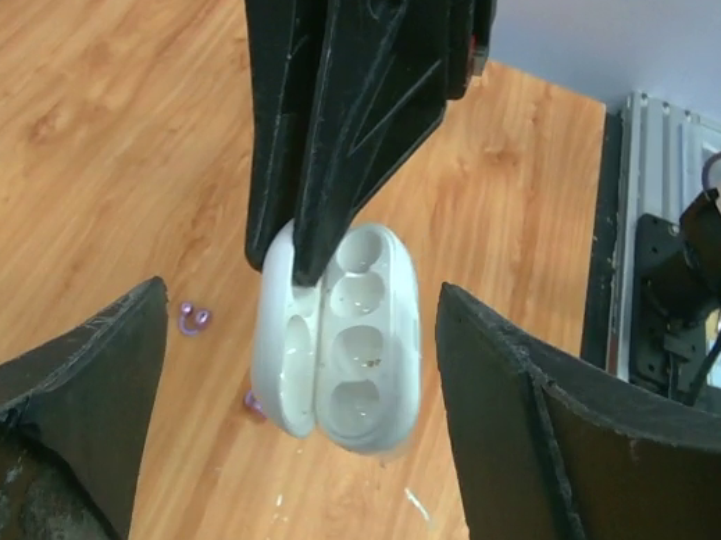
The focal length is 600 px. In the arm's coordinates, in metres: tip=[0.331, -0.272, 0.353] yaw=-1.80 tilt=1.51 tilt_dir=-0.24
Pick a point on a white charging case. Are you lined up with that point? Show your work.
White charging case: at (350, 350)
Going straight down, the gripper lands at: (295, 314)
Offset right in the picture ≈ 0.016 m
Offset up in the picture ≈ -0.007 m
Picture right, in the arm's axes = (cos(yaw), sin(yaw)) = (cos(-1.80), sin(-1.80)) = (-0.227, -0.974)
Picture up, in the arm's axes = (-sin(yaw), cos(yaw)) = (0.974, -0.227)
Move = offset right * picture right + offset up * picture up = 0.016 * (-0.227, -0.974) + (-0.007) * (0.974, -0.227) = (-0.010, -0.014) m
New position = tip + move = (0.331, -0.272) + (-0.010, -0.014) = (0.321, -0.286) m
Distance to move = sqrt((-0.010)^2 + (-0.014)^2) = 0.017 m
Lined up (within 0.02 m)? 0.017 < 0.02, so yes
